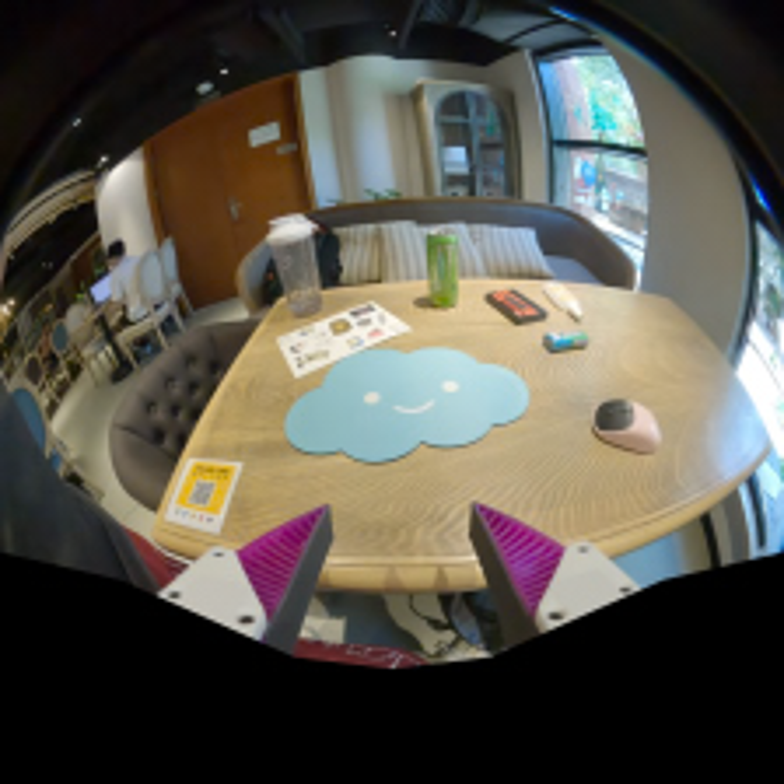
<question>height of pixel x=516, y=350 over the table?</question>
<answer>0.0 centimetres</answer>
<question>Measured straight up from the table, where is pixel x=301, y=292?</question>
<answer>5.6 centimetres</answer>
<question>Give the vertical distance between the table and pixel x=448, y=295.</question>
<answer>2.5 centimetres</answer>
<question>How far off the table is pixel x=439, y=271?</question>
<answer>7.6 centimetres</answer>
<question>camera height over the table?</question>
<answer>27.5 centimetres</answer>
